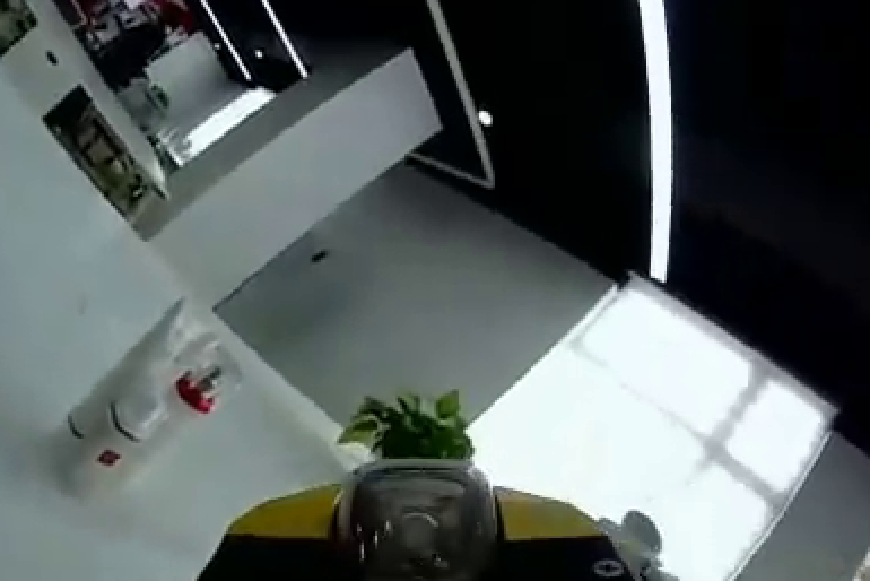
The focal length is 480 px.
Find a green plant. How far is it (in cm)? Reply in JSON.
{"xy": [410, 423], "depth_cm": 118.8}
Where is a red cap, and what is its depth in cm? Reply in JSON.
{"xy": [197, 392], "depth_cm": 36.6}
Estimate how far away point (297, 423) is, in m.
1.21
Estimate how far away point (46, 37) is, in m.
1.51
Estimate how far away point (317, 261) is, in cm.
383.6
